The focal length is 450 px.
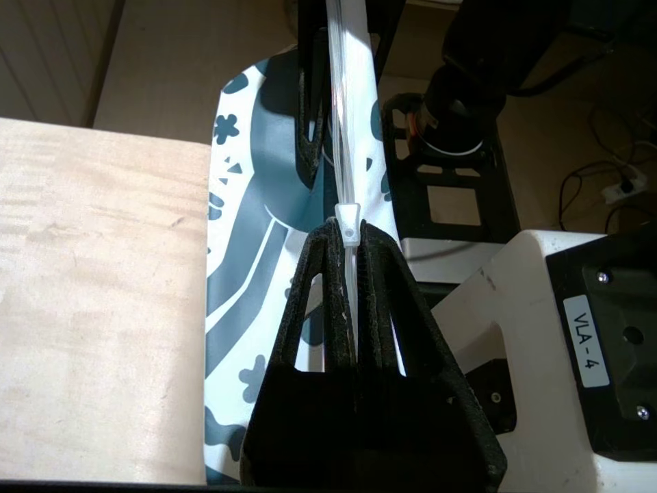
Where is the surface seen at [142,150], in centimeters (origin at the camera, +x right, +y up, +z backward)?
(-13.4, 6.9, -31.5)

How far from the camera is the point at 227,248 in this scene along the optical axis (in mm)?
157

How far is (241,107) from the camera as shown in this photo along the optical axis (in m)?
0.170

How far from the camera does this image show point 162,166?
1.026 ft

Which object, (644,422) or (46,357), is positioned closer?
(644,422)

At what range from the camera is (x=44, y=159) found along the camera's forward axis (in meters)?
0.296

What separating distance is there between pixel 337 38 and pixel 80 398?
223 mm

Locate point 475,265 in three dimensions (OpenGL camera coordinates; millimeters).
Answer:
(156, -20, -482)

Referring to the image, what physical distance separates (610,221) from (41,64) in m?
1.584

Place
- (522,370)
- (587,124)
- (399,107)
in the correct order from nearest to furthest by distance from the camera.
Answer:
(522,370) < (399,107) < (587,124)

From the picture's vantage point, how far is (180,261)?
28.3 centimetres

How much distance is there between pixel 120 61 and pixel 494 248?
1.255m

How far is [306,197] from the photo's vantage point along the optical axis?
0.166 m

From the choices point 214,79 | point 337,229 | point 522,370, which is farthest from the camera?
point 214,79

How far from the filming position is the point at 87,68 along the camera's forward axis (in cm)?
115.2

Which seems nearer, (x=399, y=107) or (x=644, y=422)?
(x=644, y=422)

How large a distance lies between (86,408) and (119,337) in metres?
0.041

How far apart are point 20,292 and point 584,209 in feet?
5.028

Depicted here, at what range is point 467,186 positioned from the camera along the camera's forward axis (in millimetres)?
544

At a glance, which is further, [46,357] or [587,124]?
[587,124]

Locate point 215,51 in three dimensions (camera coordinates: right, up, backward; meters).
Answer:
(-0.359, 0.617, -1.400)

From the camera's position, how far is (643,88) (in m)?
1.696

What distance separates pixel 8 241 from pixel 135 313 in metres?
0.093
